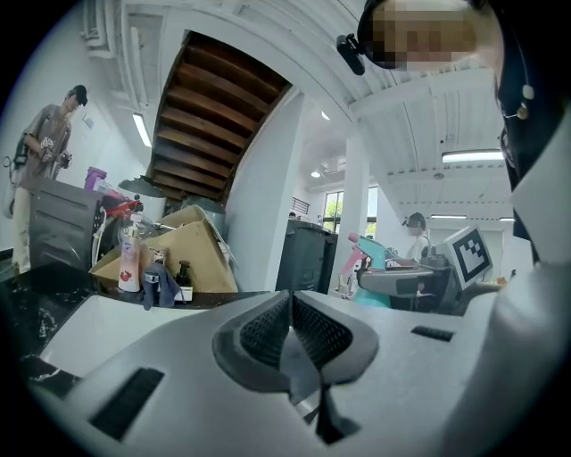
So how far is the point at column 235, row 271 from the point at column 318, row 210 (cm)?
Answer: 414.0 centimetres.
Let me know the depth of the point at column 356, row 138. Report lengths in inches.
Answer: 57.9 inches.
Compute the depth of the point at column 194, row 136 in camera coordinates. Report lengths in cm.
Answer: 134.4 centimetres.
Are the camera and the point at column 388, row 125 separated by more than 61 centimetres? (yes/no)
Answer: Yes.
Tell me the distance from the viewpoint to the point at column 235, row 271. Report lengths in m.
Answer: 1.330 metres.
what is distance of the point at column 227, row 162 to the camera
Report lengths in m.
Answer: 1.752 metres.
